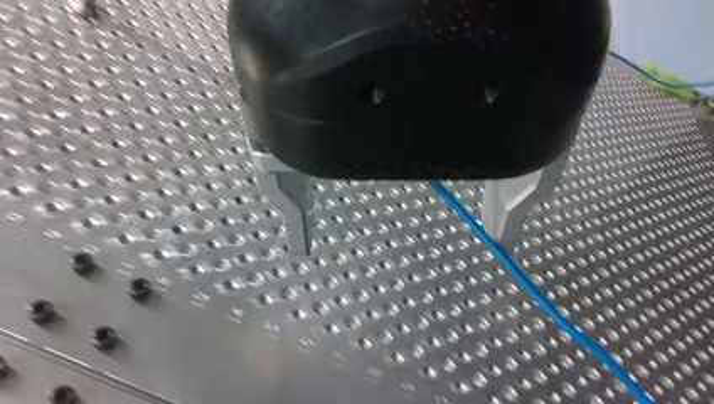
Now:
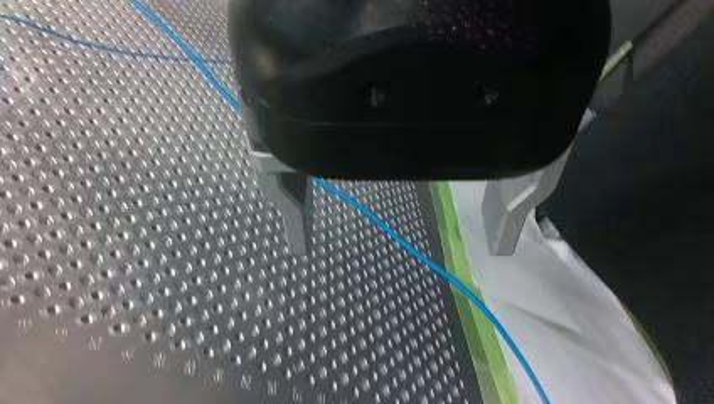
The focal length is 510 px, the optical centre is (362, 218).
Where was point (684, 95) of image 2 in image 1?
out of view
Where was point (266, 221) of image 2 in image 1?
[578, 251]
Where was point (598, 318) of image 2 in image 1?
out of view
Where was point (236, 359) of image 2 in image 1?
out of view
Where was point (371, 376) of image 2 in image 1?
out of view
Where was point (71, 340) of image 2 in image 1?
[415, 393]
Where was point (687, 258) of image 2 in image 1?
out of view
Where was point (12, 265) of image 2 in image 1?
[352, 298]
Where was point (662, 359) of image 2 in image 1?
out of view
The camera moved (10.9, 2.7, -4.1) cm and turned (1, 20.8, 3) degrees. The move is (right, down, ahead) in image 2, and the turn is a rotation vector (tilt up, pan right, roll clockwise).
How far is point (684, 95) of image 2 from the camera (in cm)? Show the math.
In image 1: out of view, so can't triangulate
Depth ~ 83.8 cm
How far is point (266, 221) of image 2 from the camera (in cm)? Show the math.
In image 1: (578, 251)
Lens distortion: small
Without the rotation = (578, 251) rotated by (-1, -20.8, -3) degrees = (383, 251)
Disparity in x = 383 - 266 = 117 px
Pixels from centre = 383 - 362 = 21 px
Depth = (focal length * move right - pixels from centre * move ahead) / disparity = (510 * 10.9 - 21 * (-4.1)) / 117 = (5559 - (-86.1)) / 117 = 5645.1 / 117 = 48.2 cm
